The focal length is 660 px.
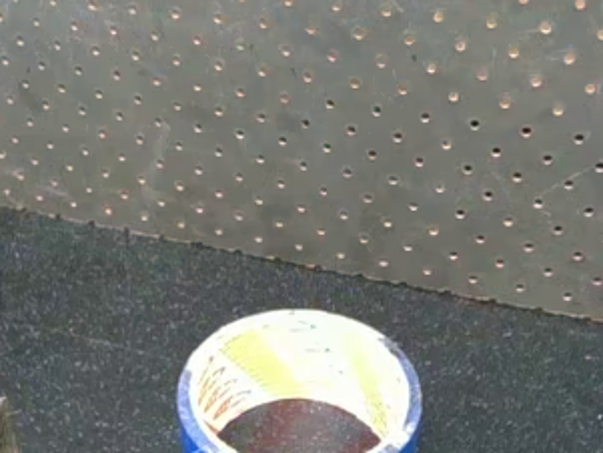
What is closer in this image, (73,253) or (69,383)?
(69,383)

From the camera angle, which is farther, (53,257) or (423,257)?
(53,257)

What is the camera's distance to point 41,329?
0.352 meters

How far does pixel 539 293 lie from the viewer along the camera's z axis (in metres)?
0.365

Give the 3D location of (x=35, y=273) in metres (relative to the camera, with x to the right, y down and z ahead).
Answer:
(-0.157, 0.028, 0.394)

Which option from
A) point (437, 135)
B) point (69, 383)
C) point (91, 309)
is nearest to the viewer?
point (69, 383)

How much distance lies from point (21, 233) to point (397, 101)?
25.7cm

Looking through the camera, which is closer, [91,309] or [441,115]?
[441,115]

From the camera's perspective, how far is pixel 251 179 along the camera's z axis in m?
0.389

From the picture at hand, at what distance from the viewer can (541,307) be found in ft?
1.207

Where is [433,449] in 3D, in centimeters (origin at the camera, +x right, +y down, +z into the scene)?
(5.8, 9.8, 29.0)

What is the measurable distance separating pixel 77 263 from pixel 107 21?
5.70 inches

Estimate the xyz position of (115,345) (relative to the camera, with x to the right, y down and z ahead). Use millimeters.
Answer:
(-96, 61, 344)

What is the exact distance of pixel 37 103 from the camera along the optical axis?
41.1 centimetres

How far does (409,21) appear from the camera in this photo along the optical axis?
32.0 cm

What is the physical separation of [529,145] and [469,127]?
0.032m

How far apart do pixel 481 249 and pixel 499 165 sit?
51 mm

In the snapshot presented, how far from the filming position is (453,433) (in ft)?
0.975

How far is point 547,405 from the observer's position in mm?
311

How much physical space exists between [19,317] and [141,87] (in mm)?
145

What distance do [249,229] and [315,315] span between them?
5.01 inches

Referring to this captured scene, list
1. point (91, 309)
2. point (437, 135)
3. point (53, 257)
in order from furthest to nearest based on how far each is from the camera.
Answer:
point (53, 257) → point (91, 309) → point (437, 135)

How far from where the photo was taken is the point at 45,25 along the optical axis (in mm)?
385
